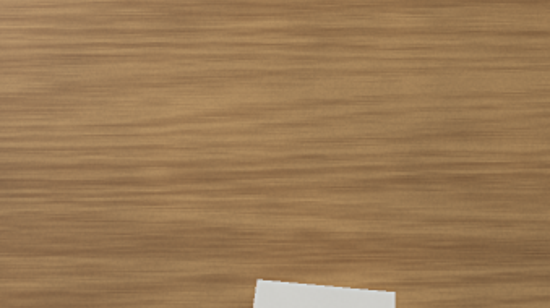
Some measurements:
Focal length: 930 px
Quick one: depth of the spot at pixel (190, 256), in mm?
Somewhere near 266 mm.
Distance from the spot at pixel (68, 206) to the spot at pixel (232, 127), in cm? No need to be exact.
Just about 5 cm.
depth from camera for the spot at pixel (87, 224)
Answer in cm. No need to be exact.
About 27 cm.
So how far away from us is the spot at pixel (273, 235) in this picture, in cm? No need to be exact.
The depth is 27 cm.
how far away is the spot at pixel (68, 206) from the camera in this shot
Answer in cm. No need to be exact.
27 cm from the camera.
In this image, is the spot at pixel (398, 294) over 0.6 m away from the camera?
no
